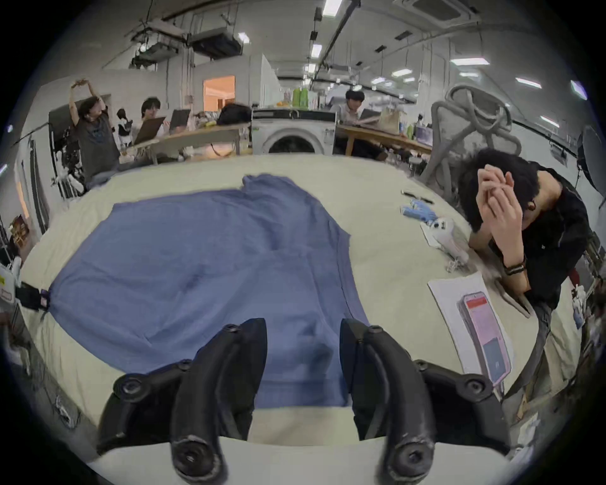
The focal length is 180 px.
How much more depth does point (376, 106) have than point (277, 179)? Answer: about 504.3 centimetres
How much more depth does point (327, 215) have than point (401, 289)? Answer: about 12.4 centimetres
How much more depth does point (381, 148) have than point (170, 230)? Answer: about 144.3 centimetres
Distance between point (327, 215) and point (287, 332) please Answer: about 24.5 centimetres
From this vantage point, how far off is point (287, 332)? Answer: about 17.7 centimetres
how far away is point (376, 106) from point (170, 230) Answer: about 820.4 centimetres
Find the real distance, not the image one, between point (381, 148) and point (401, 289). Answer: about 203.2 centimetres
